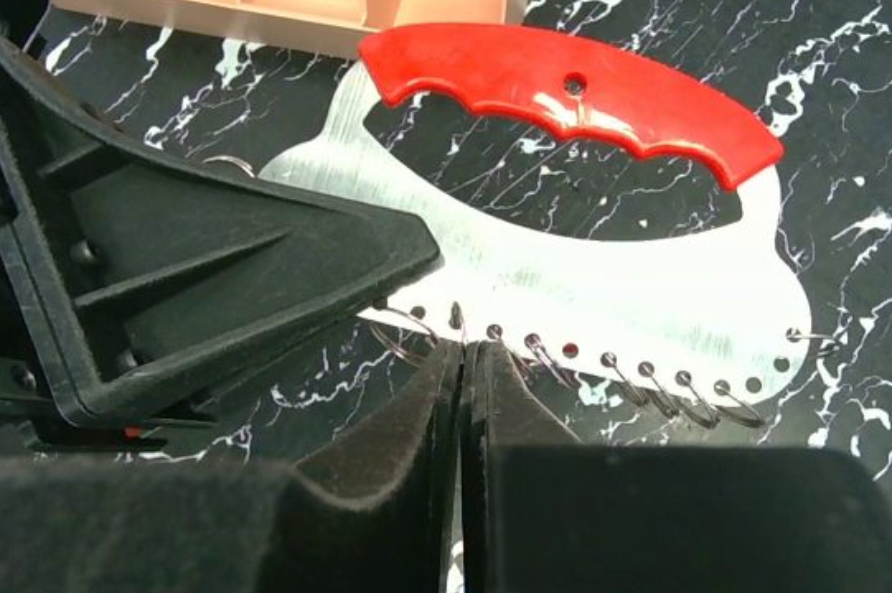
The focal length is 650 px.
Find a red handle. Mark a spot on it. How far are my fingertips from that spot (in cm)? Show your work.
Where the fingertips would meet: at (465, 352), depth ≈ 14.9 cm
Red handle: at (571, 84), depth ≈ 17.4 cm
Ahead = object depth - fingertip depth = 17.4 - 14.9 = 2.5 cm
Right of the fingertips ≈ 2.7 cm
Down from the fingertips ≈ -6.9 cm
Total distance = sqrt(ahead^2 + right^2 + down^2) = sqrt(2.5^2 + 2.7^2 + (-6.9)^2) = 7.8 cm
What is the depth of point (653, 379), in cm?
16.4
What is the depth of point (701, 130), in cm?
17.1
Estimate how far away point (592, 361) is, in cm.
16.5
